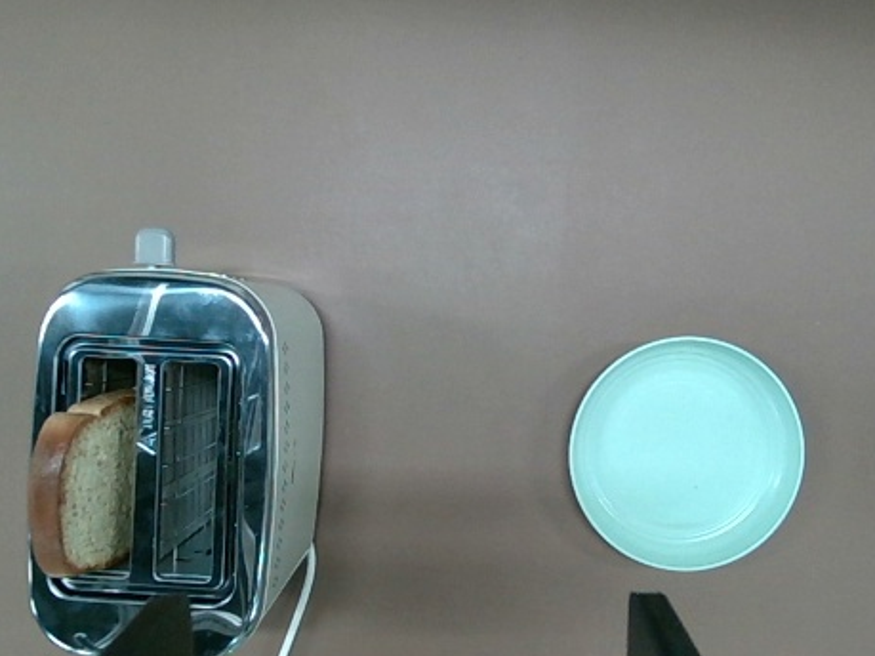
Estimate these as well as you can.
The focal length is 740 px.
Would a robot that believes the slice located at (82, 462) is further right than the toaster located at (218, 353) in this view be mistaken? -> Yes
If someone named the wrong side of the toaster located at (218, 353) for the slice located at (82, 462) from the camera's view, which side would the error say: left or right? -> Right
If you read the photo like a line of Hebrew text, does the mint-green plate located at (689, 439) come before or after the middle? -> Before
